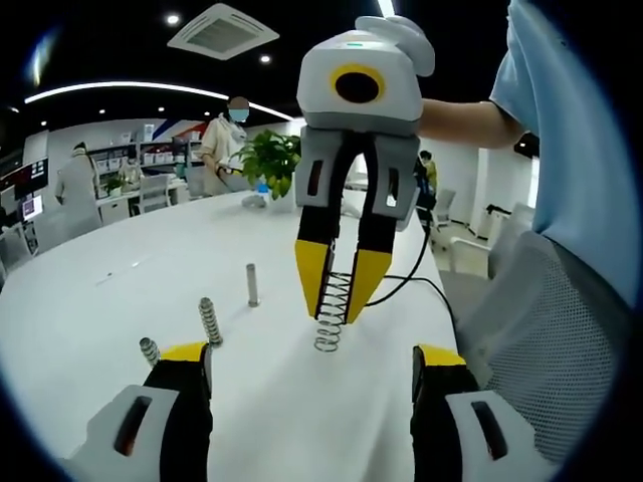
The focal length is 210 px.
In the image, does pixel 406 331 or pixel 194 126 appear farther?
pixel 194 126

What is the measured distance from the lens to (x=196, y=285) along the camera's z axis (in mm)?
299

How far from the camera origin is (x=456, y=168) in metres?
3.966

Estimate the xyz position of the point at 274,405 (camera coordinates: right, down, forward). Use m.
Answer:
(-0.034, 0.129, 0.141)

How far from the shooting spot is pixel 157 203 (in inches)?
90.36

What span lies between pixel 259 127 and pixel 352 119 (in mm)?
6675

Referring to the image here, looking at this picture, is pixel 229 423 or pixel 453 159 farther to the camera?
pixel 453 159

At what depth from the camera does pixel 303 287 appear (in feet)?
0.420

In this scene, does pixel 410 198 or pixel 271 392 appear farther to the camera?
pixel 271 392

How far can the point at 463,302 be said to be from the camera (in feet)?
2.421

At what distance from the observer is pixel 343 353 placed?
0.664 feet

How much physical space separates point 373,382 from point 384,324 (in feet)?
0.301

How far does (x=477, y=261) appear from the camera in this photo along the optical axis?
7.656 ft

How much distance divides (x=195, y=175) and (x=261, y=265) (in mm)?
2371

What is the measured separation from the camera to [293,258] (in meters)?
0.422

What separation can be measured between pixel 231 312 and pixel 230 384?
0.362 feet

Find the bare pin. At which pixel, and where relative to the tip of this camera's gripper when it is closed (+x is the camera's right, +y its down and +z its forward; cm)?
(252, 284), offset (-8.4, -1.5, 14.4)

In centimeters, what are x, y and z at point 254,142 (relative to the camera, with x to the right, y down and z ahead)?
(-23.6, -41.8, 71.6)
